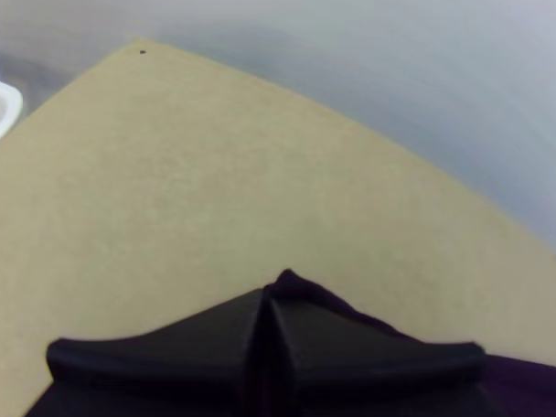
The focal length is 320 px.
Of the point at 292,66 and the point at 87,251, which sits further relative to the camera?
the point at 292,66

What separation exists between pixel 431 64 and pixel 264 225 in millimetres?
244

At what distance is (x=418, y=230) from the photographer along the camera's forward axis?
0.760ft

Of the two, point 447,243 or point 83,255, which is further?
point 447,243

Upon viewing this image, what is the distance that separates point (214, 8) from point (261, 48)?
7.0cm

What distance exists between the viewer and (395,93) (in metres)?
0.309

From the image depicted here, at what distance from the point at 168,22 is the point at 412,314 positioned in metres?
0.379

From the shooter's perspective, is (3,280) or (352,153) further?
(352,153)

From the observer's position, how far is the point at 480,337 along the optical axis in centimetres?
19.0

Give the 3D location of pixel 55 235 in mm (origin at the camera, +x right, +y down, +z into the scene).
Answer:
(-122, 14, 142)

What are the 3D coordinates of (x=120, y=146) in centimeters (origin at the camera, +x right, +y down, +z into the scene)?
(-10.5, -4.2, 19.0)

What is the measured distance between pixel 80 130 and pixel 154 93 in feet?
0.228

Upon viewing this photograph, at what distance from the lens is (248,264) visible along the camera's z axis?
0.171 meters

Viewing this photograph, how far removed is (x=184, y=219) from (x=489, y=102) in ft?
1.080

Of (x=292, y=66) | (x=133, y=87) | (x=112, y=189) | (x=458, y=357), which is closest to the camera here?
(x=458, y=357)

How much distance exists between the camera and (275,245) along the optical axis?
184 mm

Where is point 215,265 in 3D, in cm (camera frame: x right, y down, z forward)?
(-3.3, 3.1, 16.5)

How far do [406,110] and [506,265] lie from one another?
0.646ft

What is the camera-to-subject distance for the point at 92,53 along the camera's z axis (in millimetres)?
355

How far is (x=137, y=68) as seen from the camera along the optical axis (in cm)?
24.6

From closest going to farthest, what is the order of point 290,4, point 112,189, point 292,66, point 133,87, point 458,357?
point 458,357
point 112,189
point 133,87
point 290,4
point 292,66

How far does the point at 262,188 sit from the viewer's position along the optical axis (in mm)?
207

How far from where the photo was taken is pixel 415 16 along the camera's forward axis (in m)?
0.243
